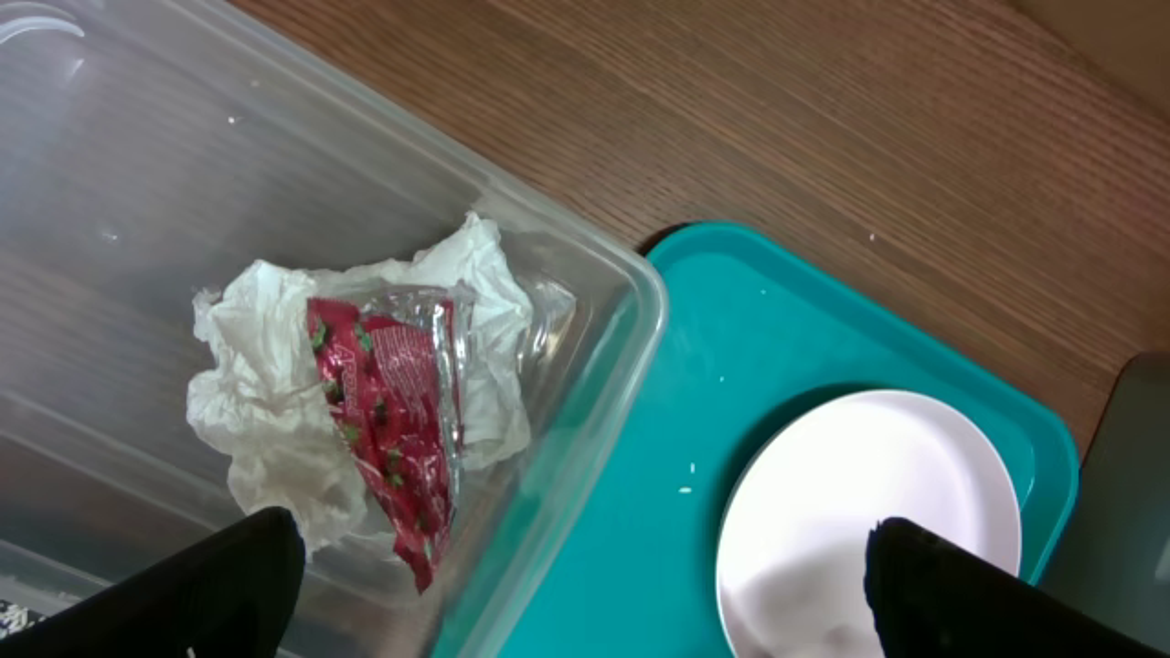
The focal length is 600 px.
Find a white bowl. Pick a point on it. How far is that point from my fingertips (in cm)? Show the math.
Where the fingertips would meet: at (581, 541), depth ≈ 9.5 cm
White bowl: at (883, 456), depth ≈ 33.8 cm
Forward = object depth - fingertip depth = 33.8 - 9.5 = 24.3 cm
Right of the fingertips ≈ 17.1 cm
Down from the fingertips ≈ 3.8 cm
Straight-line distance = √(forward² + right² + down²) = √(24.3² + 17.1² + 3.8²) = 30.0 cm
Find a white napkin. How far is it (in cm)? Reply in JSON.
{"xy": [258, 412], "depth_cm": 24.6}
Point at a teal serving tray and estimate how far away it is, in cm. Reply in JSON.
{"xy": [777, 340], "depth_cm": 32.9}
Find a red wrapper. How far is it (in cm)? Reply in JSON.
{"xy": [388, 344], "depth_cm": 23.7}
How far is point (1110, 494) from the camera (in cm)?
35.6
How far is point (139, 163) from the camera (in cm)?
26.8
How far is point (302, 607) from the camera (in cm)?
29.0
